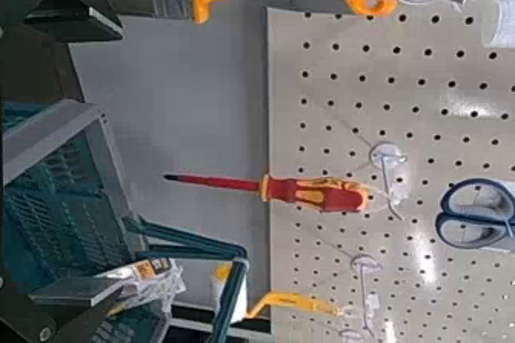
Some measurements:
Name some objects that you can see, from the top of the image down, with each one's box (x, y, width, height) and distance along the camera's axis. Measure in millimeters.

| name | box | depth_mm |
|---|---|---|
| teal plastic basket | [3, 103, 157, 240] | 342 |
| white metal pegboard hook | [369, 142, 38, 79] | 373 |
| red screwdriver | [164, 174, 203, 38] | 304 |
| clear plastic package | [95, 258, 91, 57] | 363 |
| yellow-handled paint roller | [212, 263, 131, 60] | 418 |
| white cylindrical container | [211, 263, 37, 60] | 400 |

